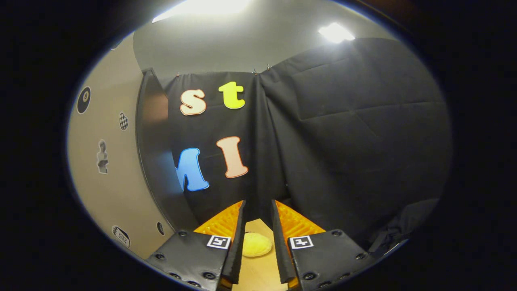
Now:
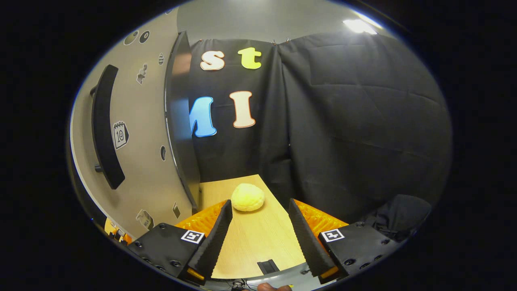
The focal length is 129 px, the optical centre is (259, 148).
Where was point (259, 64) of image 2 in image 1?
[242, 101]
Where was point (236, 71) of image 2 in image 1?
[219, 114]
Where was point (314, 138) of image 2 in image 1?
[312, 176]
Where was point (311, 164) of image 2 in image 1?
[313, 201]
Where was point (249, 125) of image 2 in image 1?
[242, 173]
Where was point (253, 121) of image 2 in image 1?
[245, 169]
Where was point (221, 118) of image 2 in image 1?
[212, 170]
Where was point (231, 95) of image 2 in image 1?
[218, 143]
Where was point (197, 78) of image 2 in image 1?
[179, 126]
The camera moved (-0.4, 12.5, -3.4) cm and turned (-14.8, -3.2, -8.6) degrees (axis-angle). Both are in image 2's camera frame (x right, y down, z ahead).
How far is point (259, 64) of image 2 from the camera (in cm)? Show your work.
Same point in image 1: (242, 101)
Lens distortion: too large to triangulate
Estimated depth ~ 78.7 cm
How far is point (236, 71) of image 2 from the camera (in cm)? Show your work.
Same point in image 1: (219, 114)
Lens distortion: too large to triangulate
Estimated depth ~ 73.2 cm
